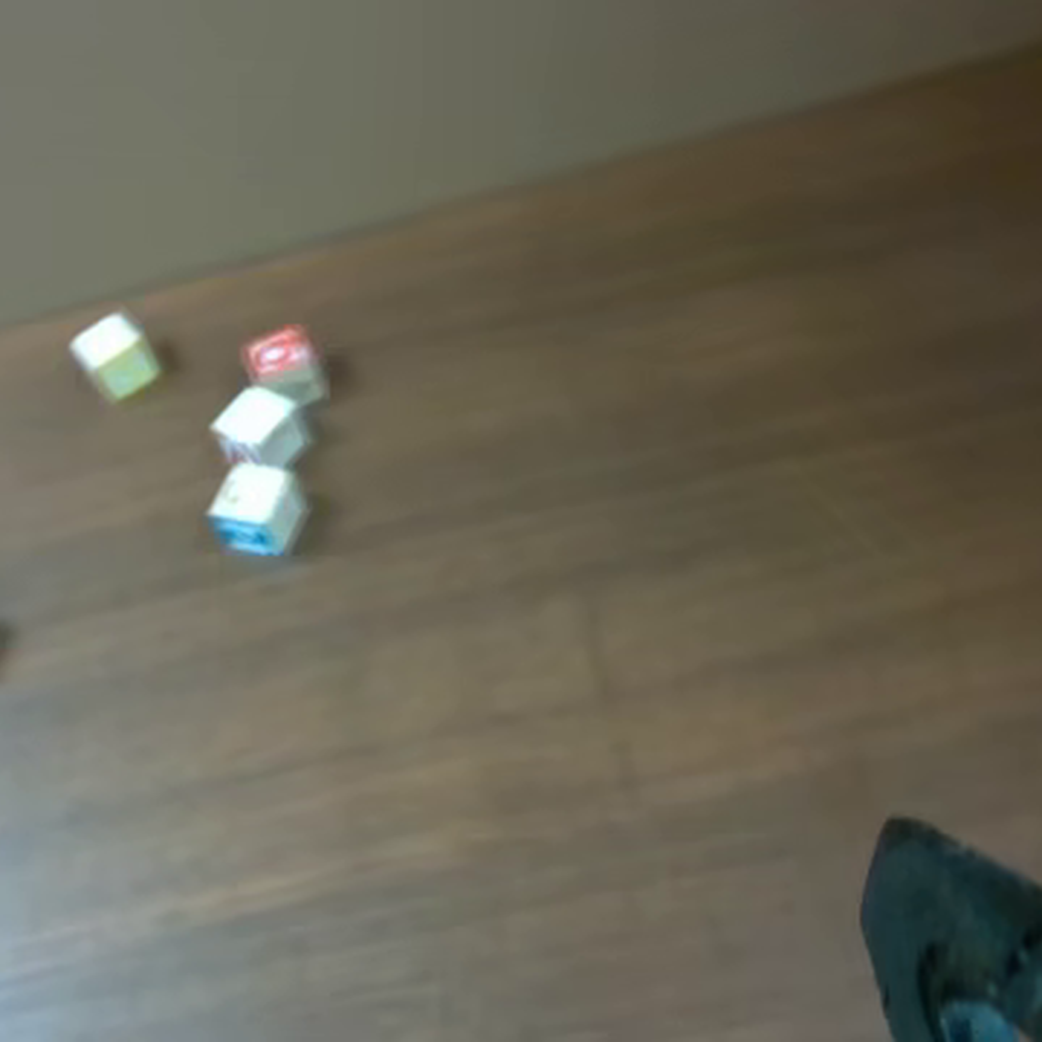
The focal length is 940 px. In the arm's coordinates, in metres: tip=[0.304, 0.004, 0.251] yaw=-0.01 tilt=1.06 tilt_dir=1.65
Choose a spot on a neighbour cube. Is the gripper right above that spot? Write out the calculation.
Neighbour cube: pixel (259, 510)
Going straight down, the gripper lands: below the picture
Gap right in the picture ≈ -0.111 m
Gap up in the picture ≈ 0.230 m
Picture right, in the arm's axes = (cos(yaw), sin(yaw)) = (cos(-0.01), sin(-0.01)) = (1.000, -0.010)
Picture up, in the arm's axes = (-sin(yaw), cos(yaw)) = (0.010, 1.000)
Move = gap right * picture right + gap up * picture up = -0.111 * (1.000, -0.010) + 0.230 * (0.010, 1.000) = (-0.109, 0.231) m
New position = tip + move = (0.304, 0.004) + (-0.109, 0.231) = (0.195, 0.235) m
Distance to move = sqrt((-0.109)^2 + 0.231^2) = 0.255 m
Lined up (within 0.02 m)? 0.255 >= 0.02, so no
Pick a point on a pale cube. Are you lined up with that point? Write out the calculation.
Pale cube: pixel (259, 429)
Going straight down, the gripper lands: below the picture
Gap right in the picture ≈ -0.117 m
Gap up in the picture ≈ 0.279 m
Picture right, in the arm's axes = (cos(yaw), sin(yaw)) = (cos(-0.01), sin(-0.01)) = (1.000, -0.010)
Picture up, in the arm's axes = (-sin(yaw), cos(yaw)) = (0.010, 1.000)
Move = gap right * picture right + gap up * picture up = -0.117 * (1.000, -0.010) + 0.279 * (0.010, 1.000) = (-0.114, 0.280) m
New position = tip + move = (0.304, 0.004) + (-0.114, 0.280) = (0.190, 0.284) m
Distance to move = sqrt((-0.114)^2 + 0.280^2) = 0.302 m
Lined up (within 0.02 m)? 0.302 >= 0.02, so no
